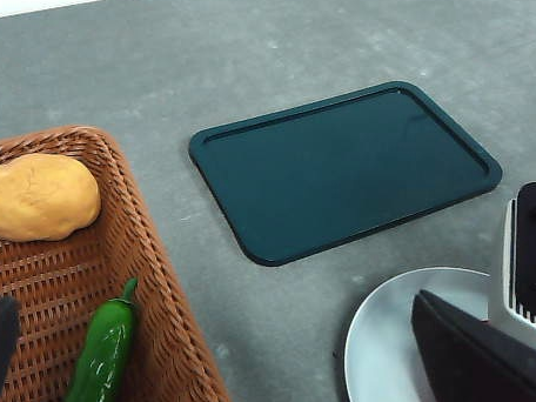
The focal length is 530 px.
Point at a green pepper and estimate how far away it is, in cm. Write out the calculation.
Pixel: (99, 374)
Edge pixels: (75, 364), (120, 379)
Size in the image = sqrt((120 - 75)^2 + (379 - 364)^2) = 47 px
Physical size: about 2.9 cm
Distance = focal length * physical size / size in the image = 530 * 2.9 / 47 = 32.7 cm
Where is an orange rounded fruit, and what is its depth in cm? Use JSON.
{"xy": [32, 195], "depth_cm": 38.4}
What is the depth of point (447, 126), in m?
0.561
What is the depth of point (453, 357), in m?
0.103
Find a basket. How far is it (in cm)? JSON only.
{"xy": [174, 286], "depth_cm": 34.7}
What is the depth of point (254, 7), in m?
0.725
